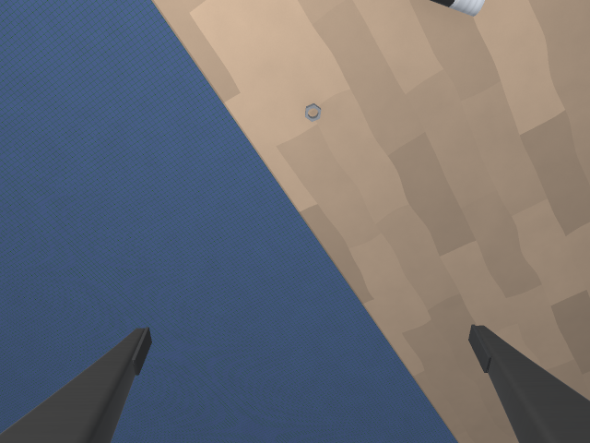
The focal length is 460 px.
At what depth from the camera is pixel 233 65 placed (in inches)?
14.93

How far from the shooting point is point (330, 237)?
1.503 ft

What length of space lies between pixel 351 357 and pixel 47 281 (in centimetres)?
104.5

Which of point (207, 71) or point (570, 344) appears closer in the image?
point (207, 71)

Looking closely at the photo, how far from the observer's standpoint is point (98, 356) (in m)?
1.610

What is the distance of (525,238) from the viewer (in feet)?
1.518

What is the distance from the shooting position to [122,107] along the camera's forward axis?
1203 millimetres

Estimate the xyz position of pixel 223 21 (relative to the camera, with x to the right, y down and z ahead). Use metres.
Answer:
(-0.057, -0.158, 0.364)

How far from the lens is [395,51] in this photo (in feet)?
1.234

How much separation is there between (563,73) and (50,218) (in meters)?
1.357

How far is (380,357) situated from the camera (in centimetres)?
163.6

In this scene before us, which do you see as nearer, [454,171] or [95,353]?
[454,171]

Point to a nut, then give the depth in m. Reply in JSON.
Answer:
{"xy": [312, 117], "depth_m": 0.397}

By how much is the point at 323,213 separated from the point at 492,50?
20.1 cm

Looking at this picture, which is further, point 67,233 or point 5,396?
point 5,396

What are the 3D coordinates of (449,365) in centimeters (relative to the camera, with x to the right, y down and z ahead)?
(18.3, 17.1, 54.4)

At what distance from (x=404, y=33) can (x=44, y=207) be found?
1.268 metres

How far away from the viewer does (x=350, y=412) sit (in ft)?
5.794
